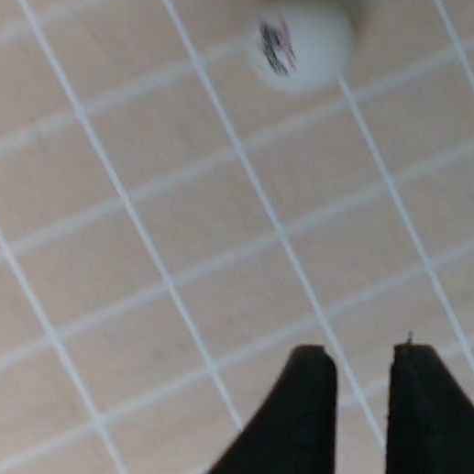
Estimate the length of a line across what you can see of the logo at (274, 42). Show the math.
Physical size ≈ 1.8 cm
Endpoints: (269, 23), (284, 75)
Apparent size = sqrt((284 - 269)^2 + (75 - 23)^2) = 54 px
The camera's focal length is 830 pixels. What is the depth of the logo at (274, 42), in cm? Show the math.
Depth = focal length * physical size / apparent size = 830 * 1.8 / 54 = 27.7 cm
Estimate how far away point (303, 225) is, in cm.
33.1
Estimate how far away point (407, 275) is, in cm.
33.9
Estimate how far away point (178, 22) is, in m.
0.32
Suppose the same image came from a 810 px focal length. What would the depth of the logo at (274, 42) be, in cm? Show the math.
Depth = focal length * physical size / apparent size = 810 * 1.8 / 54 = 27.0 cm
